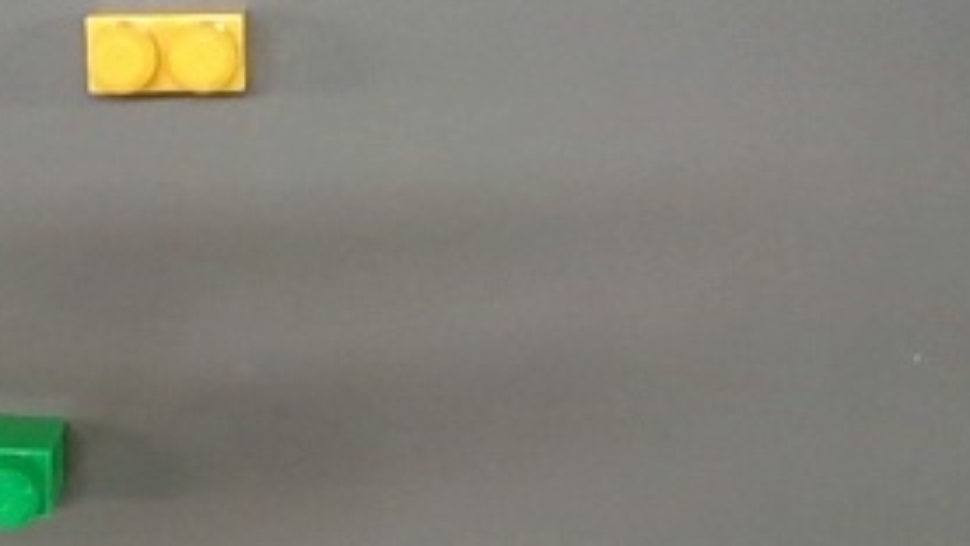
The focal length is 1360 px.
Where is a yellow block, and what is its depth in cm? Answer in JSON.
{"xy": [141, 54], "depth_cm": 53.1}
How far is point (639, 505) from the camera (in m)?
0.630
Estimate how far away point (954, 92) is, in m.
0.599
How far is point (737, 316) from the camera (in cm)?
61.4
